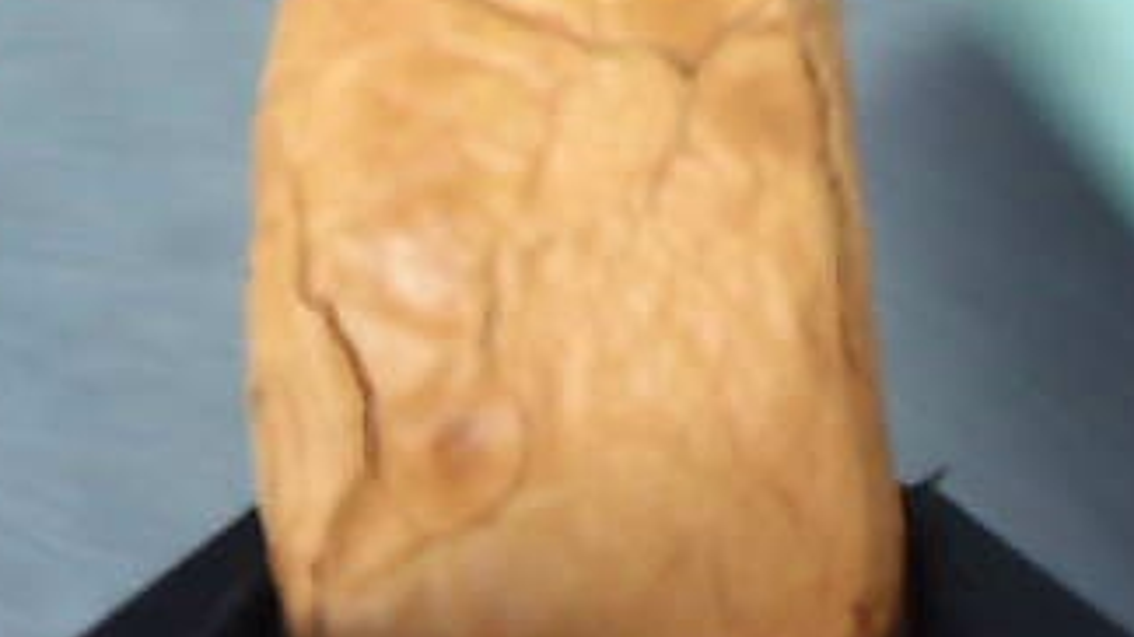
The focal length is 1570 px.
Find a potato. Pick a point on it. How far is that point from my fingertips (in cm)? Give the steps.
Where the fingertips would meet: at (603, 545), depth ≈ 12.3 cm
Potato: at (572, 348), depth ≈ 9.7 cm
Forward = object depth - fingertip depth = 9.7 - 12.3 = -2.6 cm
Right of the fingertips ≈ -0.2 cm
Down from the fingertips ≈ -1.8 cm
Straight-line distance = √(forward² + right² + down²) = √((-2.6)² + (-0.2)² + (-1.8)²) = 3.2 cm
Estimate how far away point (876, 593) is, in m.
0.102
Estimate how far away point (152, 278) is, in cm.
26.6
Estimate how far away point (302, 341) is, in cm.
9.9
